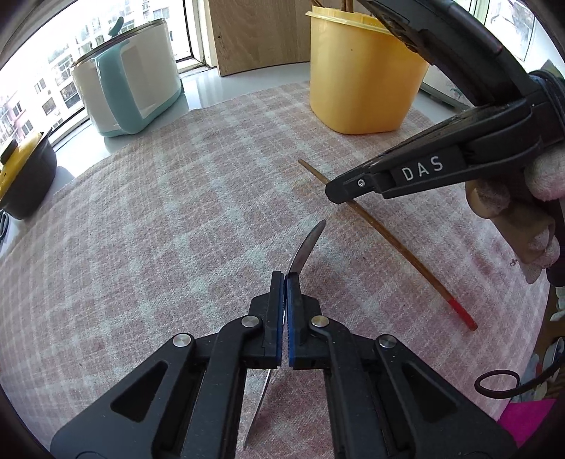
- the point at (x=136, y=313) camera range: 0.13 metres
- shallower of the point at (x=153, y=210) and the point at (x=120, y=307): the point at (x=120, y=307)
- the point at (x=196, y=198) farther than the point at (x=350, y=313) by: 0.05 metres
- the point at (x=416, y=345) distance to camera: 0.12 metres
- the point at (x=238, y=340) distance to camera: 0.07 metres
